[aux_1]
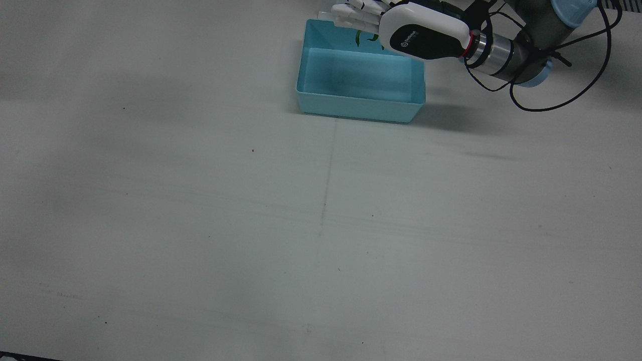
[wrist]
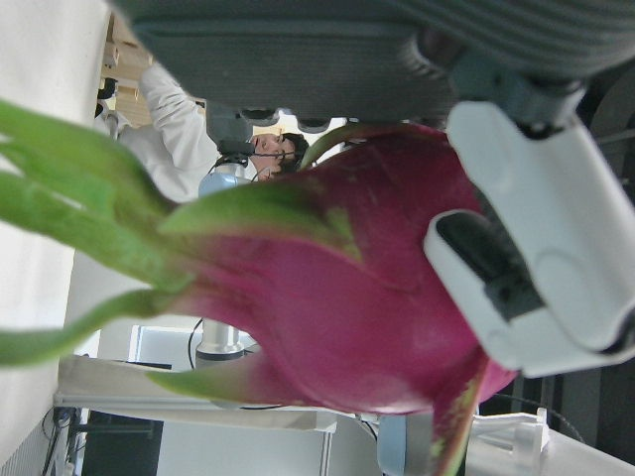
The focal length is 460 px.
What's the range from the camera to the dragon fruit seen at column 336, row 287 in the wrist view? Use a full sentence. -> Seen from the camera, the dragon fruit seen at column 336, row 287 in the wrist view lies at a depth of 11.6 cm.
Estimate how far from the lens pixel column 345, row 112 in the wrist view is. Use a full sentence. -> Looking through the camera, pixel column 345, row 112 in the wrist view is about 10.8 cm away.
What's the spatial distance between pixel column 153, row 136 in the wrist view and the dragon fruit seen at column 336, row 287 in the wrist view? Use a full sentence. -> The 3D distance between pixel column 153, row 136 in the wrist view and the dragon fruit seen at column 336, row 287 in the wrist view comes to 152.4 cm.
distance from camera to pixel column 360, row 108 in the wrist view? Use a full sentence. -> From the look of it, pixel column 360, row 108 in the wrist view is 10.6 cm from the camera.
